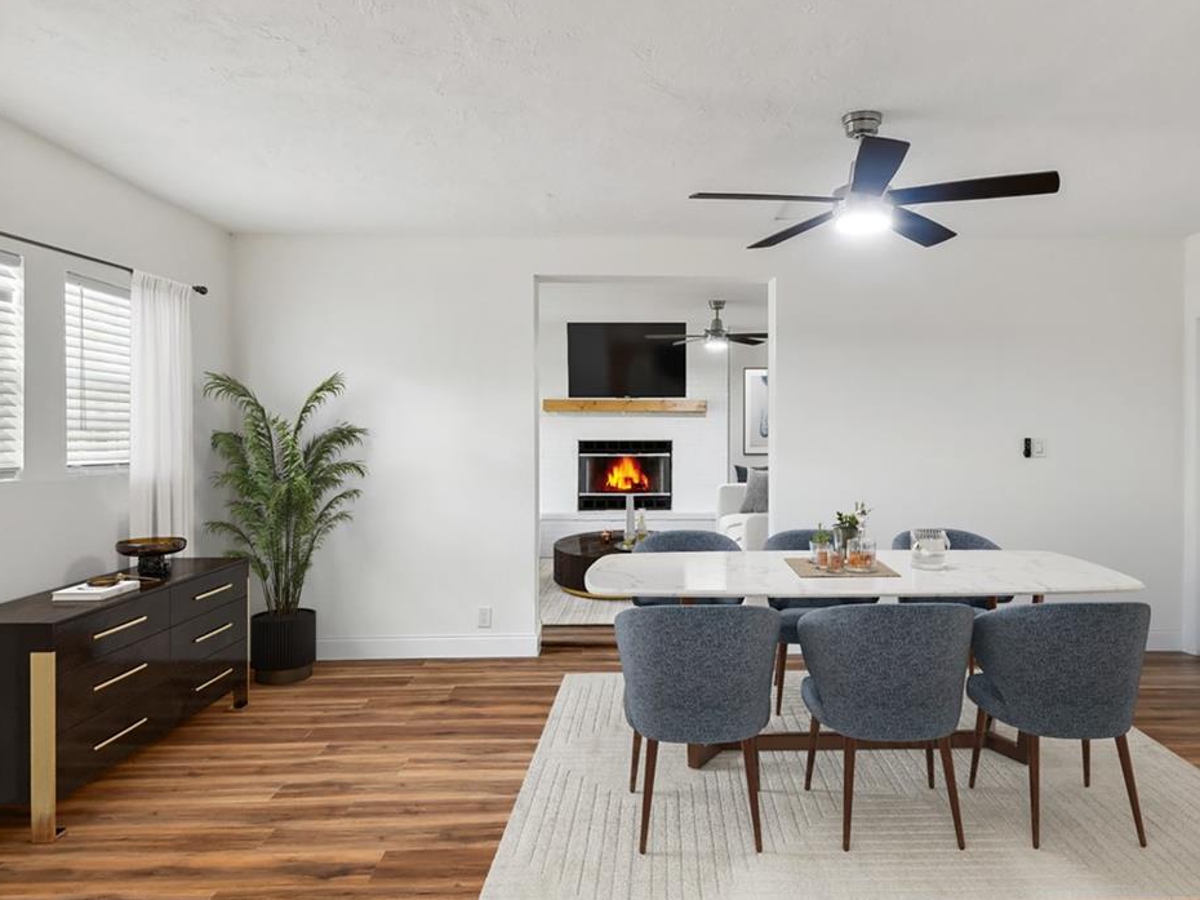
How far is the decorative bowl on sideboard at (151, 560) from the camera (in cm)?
363.1
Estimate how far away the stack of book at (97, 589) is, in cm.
326.2
